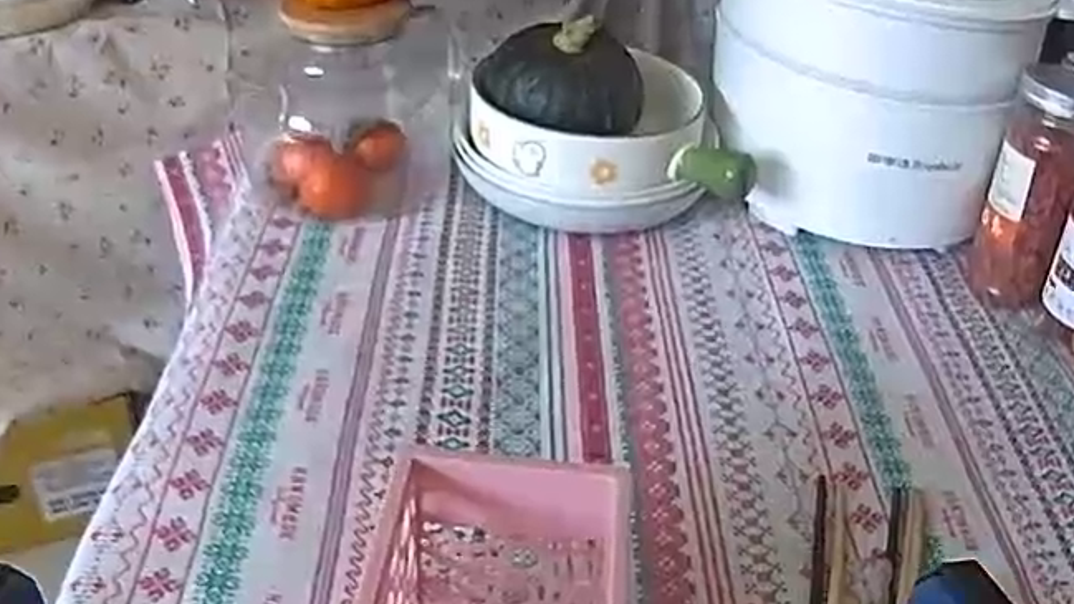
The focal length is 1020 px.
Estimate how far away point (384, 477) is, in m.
0.456
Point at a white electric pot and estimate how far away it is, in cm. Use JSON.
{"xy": [867, 60], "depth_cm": 55.3}
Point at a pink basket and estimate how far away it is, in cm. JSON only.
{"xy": [492, 598], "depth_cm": 35.9}
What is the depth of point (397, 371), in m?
0.517
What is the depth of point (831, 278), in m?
0.606
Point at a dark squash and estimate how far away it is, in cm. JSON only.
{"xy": [565, 75], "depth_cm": 60.6}
